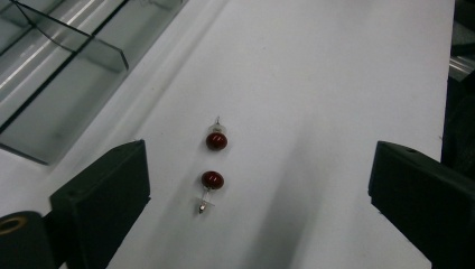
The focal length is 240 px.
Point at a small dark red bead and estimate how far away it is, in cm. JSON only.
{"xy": [212, 177], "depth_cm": 11.8}
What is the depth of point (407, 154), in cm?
7.7
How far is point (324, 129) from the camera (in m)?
0.149
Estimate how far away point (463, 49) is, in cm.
111.1
